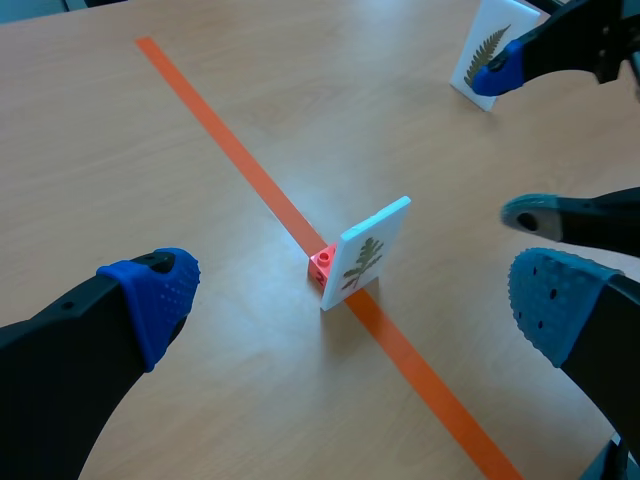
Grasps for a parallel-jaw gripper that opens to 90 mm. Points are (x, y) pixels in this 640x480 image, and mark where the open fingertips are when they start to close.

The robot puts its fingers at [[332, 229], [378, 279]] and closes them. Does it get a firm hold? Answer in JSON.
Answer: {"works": true}

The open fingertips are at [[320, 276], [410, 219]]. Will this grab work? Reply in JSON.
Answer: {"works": true}

